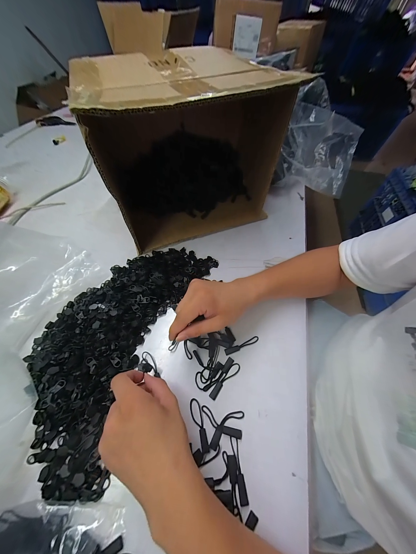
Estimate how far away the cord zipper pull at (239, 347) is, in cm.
28.6
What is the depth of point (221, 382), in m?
0.257
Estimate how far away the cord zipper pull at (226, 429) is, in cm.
23.0
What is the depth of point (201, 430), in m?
0.230
